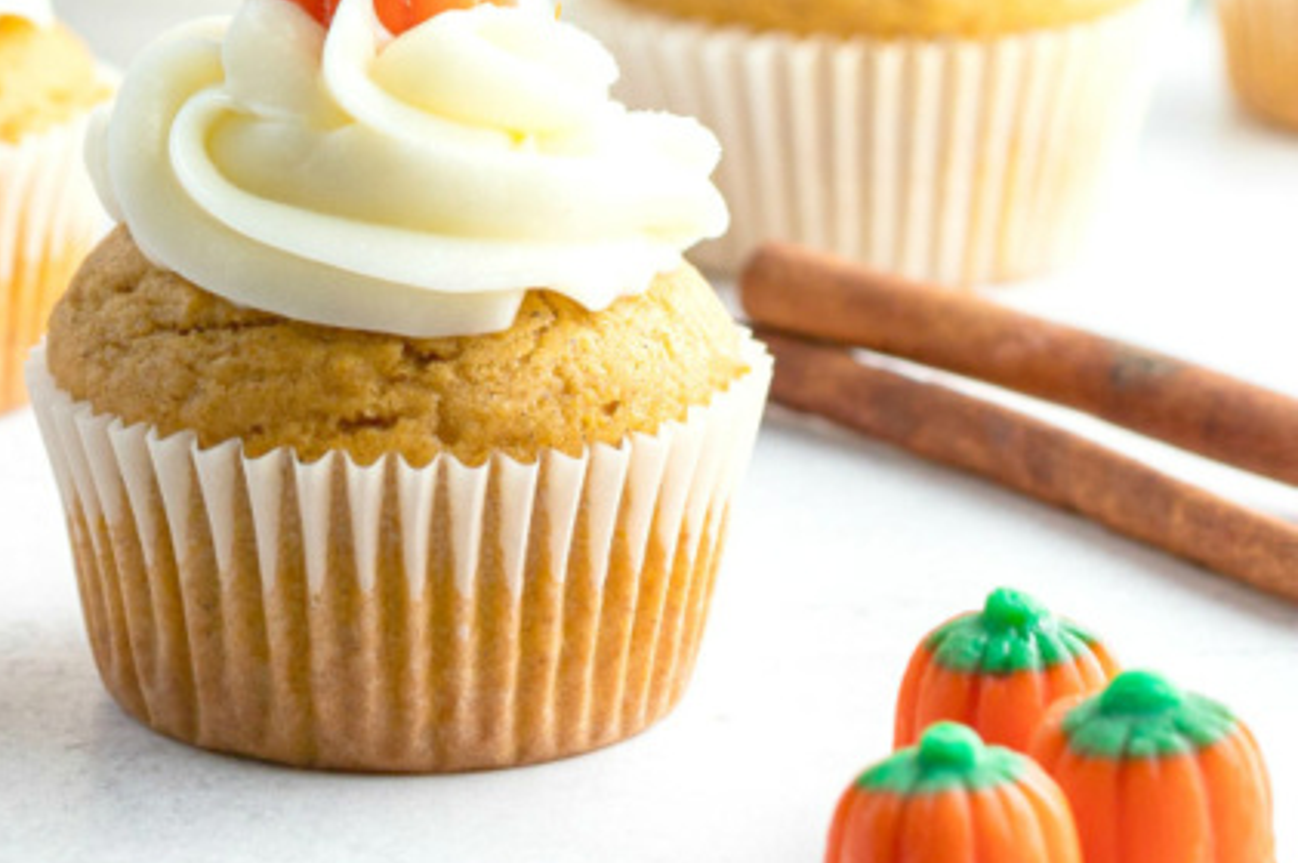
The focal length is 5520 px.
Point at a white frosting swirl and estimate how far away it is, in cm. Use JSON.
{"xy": [399, 164], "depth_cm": 52.3}
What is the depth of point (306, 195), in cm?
52.7
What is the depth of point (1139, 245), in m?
0.701
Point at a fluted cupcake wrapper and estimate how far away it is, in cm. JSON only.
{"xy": [399, 587], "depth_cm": 52.7}
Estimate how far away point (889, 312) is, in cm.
63.1
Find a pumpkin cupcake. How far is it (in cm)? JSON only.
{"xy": [393, 352], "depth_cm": 52.8}
